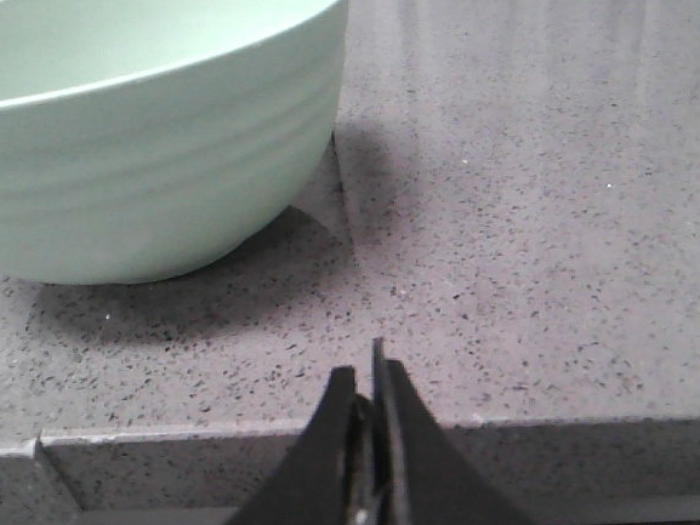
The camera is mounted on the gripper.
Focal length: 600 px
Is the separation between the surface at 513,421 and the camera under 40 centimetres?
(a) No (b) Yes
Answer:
(b) Yes
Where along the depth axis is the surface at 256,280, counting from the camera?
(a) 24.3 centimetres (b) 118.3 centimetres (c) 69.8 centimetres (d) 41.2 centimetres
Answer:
(a) 24.3 centimetres
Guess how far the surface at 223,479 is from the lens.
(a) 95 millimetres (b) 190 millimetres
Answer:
(b) 190 millimetres
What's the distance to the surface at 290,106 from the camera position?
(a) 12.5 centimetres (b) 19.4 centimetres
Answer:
(b) 19.4 centimetres
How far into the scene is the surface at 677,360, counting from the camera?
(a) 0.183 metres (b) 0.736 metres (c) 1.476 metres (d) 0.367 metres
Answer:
(a) 0.183 metres
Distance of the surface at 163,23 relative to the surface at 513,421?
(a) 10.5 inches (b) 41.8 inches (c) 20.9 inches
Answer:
(a) 10.5 inches
